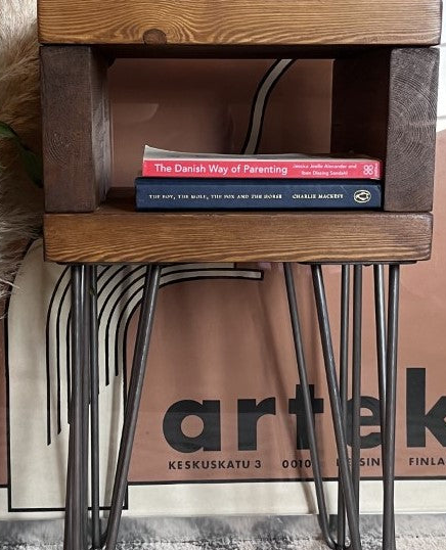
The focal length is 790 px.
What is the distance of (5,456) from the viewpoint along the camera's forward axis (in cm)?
128

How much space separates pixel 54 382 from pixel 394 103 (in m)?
0.69

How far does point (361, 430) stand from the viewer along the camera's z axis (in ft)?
4.32

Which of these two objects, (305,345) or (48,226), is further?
(305,345)

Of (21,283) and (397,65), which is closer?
(397,65)

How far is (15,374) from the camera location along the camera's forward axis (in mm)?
1266

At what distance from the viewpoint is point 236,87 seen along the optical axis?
124 centimetres

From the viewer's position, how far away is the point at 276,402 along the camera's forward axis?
1.30 metres

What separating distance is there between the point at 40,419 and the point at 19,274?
0.78ft

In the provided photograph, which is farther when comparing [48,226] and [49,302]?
[49,302]

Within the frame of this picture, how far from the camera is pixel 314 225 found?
2.99 ft

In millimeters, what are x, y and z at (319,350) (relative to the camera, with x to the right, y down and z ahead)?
(157, 122, 1295)

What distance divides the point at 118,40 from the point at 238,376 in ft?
2.02

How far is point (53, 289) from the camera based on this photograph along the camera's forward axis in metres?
1.26

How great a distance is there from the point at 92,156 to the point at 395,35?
366 millimetres

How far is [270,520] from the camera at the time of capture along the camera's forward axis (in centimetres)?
130

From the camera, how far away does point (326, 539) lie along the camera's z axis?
4.19 ft

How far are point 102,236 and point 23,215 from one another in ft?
0.72

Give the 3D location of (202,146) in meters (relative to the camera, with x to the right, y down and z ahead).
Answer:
(-0.03, -0.20, 1.25)

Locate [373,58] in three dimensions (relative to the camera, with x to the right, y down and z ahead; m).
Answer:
(0.19, -0.27, 1.00)

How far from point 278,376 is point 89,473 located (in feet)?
1.13
